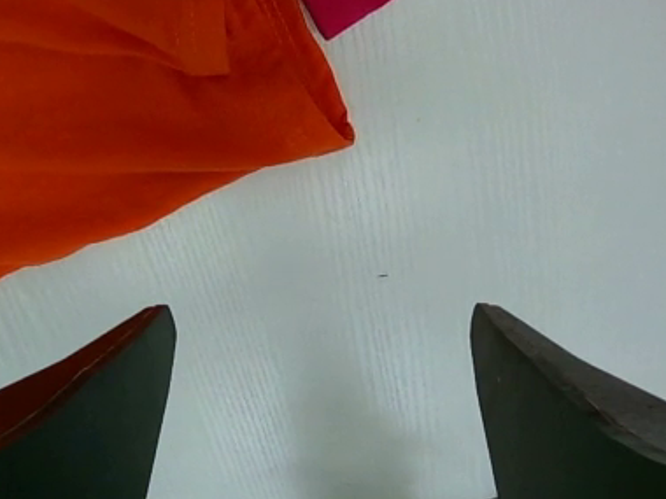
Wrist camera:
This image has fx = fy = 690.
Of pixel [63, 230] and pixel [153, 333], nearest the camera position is pixel [153, 333].
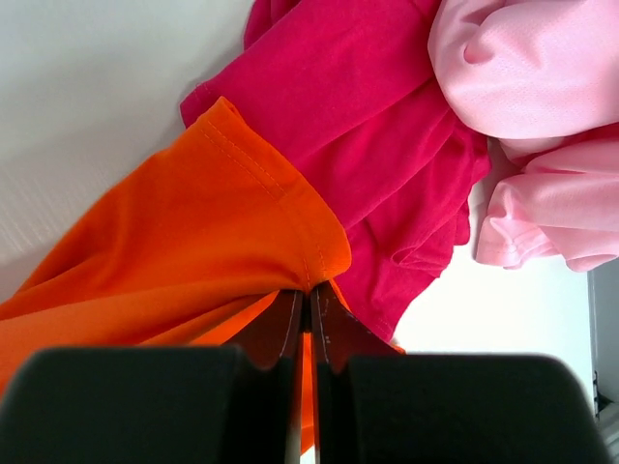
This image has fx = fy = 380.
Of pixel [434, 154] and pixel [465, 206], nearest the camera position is pixel [434, 154].
